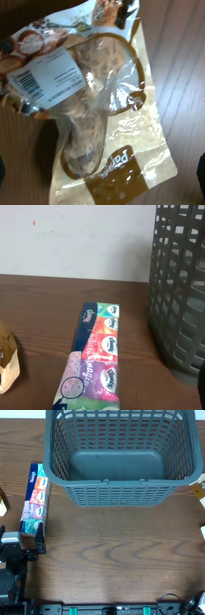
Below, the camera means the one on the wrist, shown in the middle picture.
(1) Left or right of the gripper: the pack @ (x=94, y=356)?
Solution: right
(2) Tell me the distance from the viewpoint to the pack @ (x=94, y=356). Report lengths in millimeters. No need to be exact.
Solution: 247 mm
